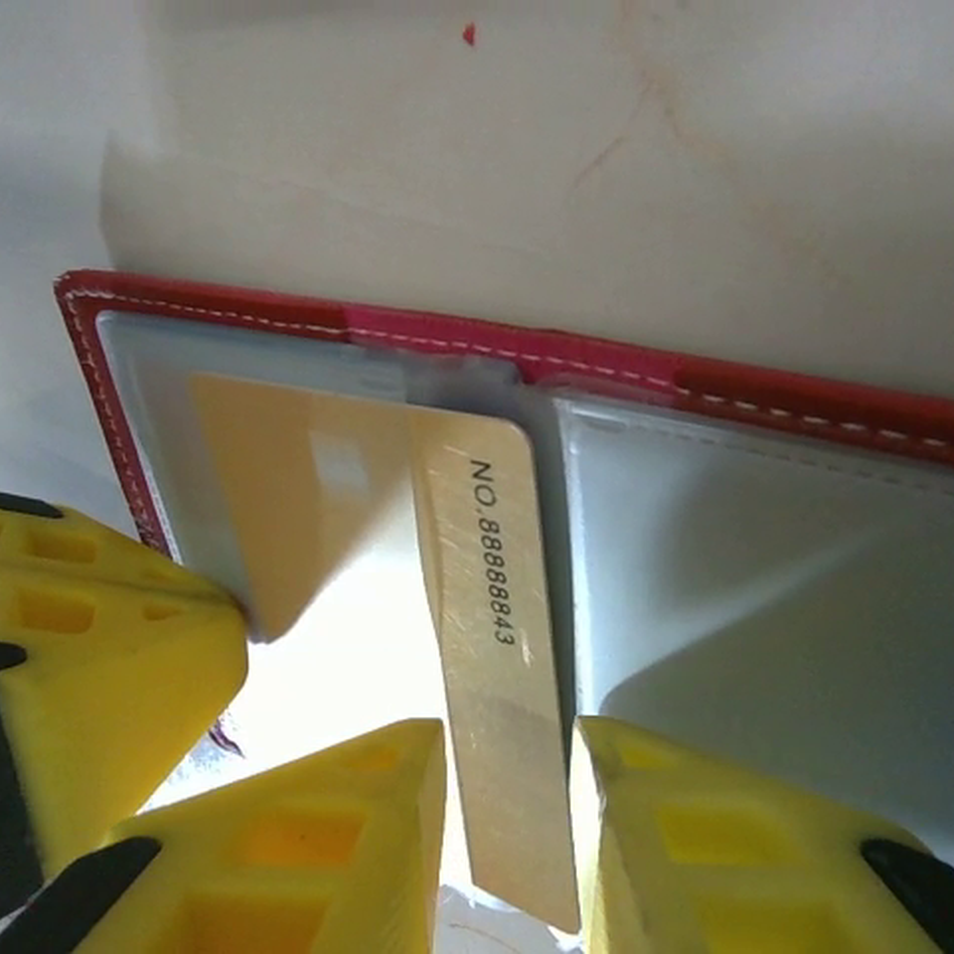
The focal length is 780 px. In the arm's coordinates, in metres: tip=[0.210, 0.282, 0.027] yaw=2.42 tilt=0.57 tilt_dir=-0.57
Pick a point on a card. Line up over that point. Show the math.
Card: at (493, 599)
Where the gripper would land: (542, 714)
Offset right in the image ≈ -0.007 m
Offset up in the image ≈ 0.015 m
Image right, in the arm's axes = (cos(yaw), sin(yaw)) = (cos(2.42), sin(2.42)) = (-0.751, 0.661)
Image up, in the arm's axes = (-sin(yaw), cos(yaw)) = (-0.661, -0.751)
Move = offset right · image right + offset up · image up = -0.007 · (-0.751, 0.661) + 0.015 · (-0.661, -0.751) = (-0.005, -0.016) m
New position = tip + move = (0.210, 0.282) + (-0.005, -0.016) = (0.205, 0.266) m
Length of the move = √((-0.005)² + (-0.016)²) = 0.017 m
Lined up already (within 0.02 m)? 0.017 < 0.02, so yes
